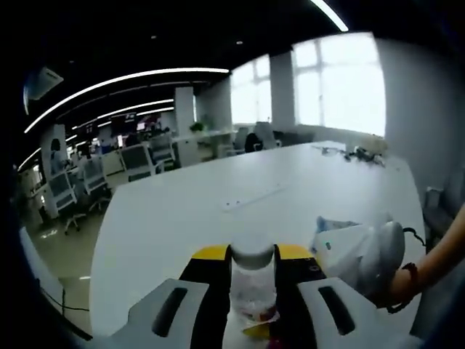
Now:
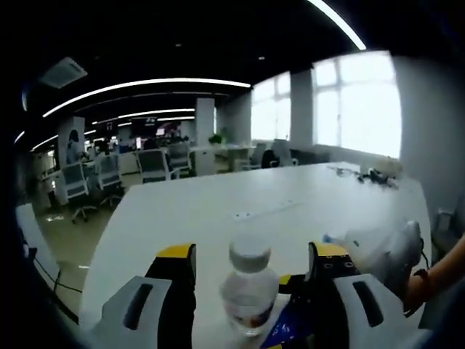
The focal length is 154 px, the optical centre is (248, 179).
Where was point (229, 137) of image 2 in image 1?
[211, 123]
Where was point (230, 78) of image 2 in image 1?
[208, 64]
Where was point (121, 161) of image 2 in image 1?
[104, 161]
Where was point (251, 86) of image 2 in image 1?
[229, 71]
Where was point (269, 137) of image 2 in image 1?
[251, 120]
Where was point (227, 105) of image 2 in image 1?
[206, 91]
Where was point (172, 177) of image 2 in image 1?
[157, 171]
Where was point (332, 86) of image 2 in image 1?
[313, 68]
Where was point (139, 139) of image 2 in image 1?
[120, 136]
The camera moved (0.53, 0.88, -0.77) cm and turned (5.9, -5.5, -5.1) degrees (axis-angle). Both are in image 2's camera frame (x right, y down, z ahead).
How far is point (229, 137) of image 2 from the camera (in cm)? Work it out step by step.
In image 1: (211, 123)
Lens distortion: small
Corrected for the turn = (211, 123) rotated by (-5.9, 5.5, 5.1) degrees = (231, 139)
Disparity in x = 231 - 229 = 2 px, too small to triangulate
Estimated depth ≈ 569.9 cm
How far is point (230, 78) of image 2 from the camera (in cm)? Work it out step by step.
In image 1: (208, 64)
Lens distortion: too large to triangulate
Estimated depth ≈ 386.9 cm
